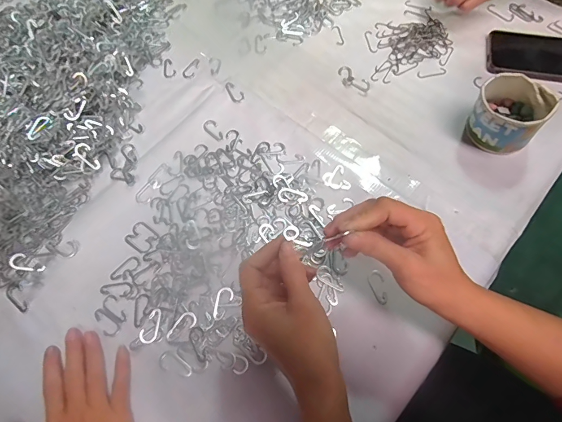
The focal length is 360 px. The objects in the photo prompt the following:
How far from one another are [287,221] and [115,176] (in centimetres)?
23.3

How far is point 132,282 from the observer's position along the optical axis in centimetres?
41.2

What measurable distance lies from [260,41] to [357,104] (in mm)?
190

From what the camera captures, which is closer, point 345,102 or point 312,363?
point 312,363

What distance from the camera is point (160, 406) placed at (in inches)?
14.09

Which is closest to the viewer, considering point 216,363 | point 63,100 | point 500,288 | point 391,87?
point 216,363

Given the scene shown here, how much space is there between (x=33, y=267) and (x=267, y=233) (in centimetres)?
27.4

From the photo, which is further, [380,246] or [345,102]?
[345,102]

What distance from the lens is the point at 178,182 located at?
46.5cm

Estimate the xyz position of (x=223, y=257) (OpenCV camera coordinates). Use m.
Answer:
(-0.068, 0.054, 0.420)

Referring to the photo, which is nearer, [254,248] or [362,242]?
[362,242]

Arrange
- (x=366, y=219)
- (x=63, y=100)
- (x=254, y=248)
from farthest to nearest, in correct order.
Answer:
(x=63, y=100)
(x=254, y=248)
(x=366, y=219)

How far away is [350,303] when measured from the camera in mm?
397

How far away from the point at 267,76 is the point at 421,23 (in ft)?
0.856

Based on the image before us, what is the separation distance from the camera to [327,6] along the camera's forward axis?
0.586 m

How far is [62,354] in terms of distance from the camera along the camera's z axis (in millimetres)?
377

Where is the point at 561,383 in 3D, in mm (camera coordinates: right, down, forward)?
(214, 131, 274)

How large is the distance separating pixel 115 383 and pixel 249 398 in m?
0.136

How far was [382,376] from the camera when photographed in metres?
0.362

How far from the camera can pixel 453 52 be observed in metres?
0.540

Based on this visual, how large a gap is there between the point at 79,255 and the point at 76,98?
0.209 m

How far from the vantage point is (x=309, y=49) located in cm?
55.2

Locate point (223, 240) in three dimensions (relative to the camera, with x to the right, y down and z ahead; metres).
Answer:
(-0.069, 0.035, 0.428)
